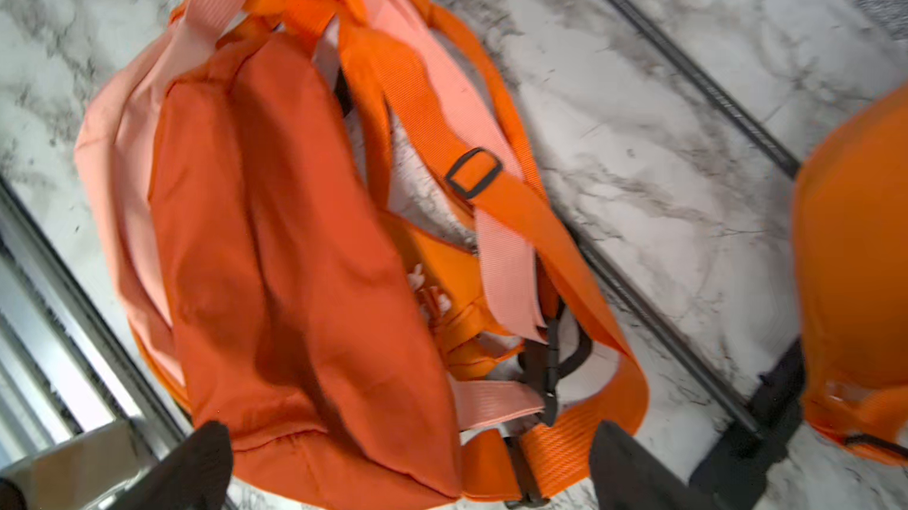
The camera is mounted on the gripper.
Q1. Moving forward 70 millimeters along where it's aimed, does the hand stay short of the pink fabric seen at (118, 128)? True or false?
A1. true

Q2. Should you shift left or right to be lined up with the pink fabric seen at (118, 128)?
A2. left

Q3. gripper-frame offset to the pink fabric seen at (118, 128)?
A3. left by 174 millimeters / up by 31 millimeters / forward by 165 millimeters

